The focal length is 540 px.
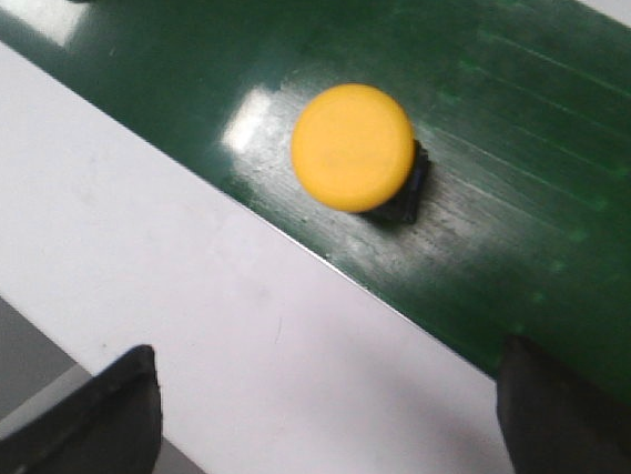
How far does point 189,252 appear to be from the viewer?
334 mm

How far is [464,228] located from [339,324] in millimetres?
110

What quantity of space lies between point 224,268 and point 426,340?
0.409ft

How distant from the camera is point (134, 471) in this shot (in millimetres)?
100

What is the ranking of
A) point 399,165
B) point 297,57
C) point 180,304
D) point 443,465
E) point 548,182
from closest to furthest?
1. point 399,165
2. point 548,182
3. point 297,57
4. point 443,465
5. point 180,304

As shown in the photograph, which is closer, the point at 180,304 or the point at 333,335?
the point at 333,335

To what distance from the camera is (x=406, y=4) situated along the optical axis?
0.238 meters

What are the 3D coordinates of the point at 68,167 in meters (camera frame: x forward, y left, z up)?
(0.357, 0.159, 0.045)

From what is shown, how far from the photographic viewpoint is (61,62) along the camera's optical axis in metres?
0.278

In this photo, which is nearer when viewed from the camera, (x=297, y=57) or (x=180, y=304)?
(x=297, y=57)

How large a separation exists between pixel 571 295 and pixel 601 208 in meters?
0.037

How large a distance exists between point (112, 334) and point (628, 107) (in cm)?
30.1

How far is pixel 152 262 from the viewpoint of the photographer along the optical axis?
1.113ft

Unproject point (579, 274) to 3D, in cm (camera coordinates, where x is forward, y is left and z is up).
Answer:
(21.6, -10.5, -1.5)

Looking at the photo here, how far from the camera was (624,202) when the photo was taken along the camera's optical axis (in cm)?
21.4

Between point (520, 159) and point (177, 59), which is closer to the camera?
point (520, 159)

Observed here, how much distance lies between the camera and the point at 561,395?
0.288ft

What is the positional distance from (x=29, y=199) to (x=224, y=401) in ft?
0.604

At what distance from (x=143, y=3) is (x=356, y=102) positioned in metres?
0.163

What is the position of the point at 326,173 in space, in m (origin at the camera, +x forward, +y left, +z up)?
(0.160, -0.003, 0.019)

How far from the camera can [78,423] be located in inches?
3.27

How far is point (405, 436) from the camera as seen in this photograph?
0.299 metres

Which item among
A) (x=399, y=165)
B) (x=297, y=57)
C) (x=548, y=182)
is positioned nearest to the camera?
(x=399, y=165)
